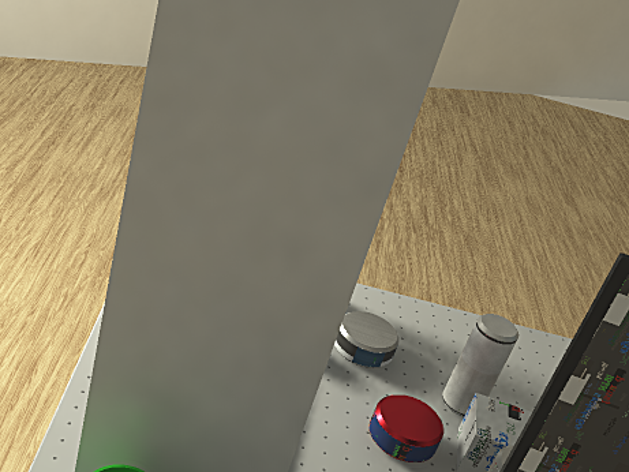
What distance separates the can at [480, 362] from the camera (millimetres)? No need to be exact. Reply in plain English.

The distance from the camera to the can at [480, 362] is 1067 mm.

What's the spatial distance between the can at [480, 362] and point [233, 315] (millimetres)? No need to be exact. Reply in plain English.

Taking depth into account, the can at [480, 362] and point [233, 315] are 460 mm apart.

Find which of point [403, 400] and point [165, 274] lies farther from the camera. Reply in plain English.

Depth comparison of point [403, 400] and point [165, 274]: the farther is point [403, 400].

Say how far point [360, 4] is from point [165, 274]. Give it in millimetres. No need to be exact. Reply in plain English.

From point [360, 4] to point [165, 274] it is 273 mm.

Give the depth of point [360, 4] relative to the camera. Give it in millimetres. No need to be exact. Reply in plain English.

The distance between the lens and point [360, 4] is 570 mm.

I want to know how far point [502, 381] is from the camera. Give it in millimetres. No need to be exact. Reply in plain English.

The depth of point [502, 381] is 1204 mm.

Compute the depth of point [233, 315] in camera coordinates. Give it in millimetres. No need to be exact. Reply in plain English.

The estimated depth of point [233, 315] from the camera is 707 mm.

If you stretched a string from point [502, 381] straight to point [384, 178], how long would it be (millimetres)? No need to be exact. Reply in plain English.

The segment joining point [502, 381] and point [384, 178] has a length of 660 mm.

